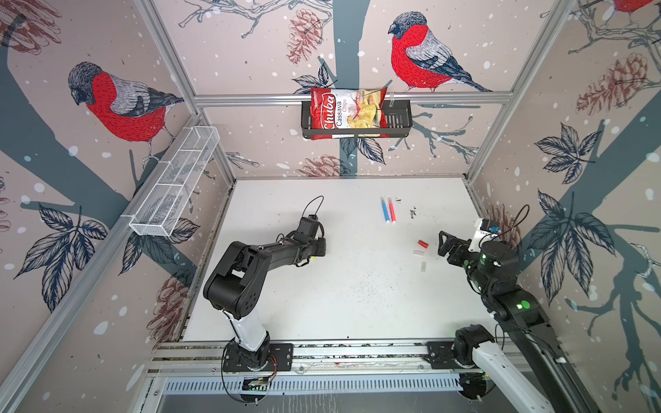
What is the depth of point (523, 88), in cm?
89.9
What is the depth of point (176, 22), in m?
0.777
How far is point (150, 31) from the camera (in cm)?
75.5
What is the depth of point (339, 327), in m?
0.812
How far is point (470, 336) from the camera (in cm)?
65.7
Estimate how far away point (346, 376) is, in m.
0.715
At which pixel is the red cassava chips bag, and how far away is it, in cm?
(332, 107), 88.8 cm
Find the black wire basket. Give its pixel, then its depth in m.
(399, 114), 0.961 m
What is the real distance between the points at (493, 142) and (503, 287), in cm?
78.0
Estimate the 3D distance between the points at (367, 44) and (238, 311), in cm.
86.8
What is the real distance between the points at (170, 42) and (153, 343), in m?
0.941
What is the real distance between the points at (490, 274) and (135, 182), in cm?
94.1
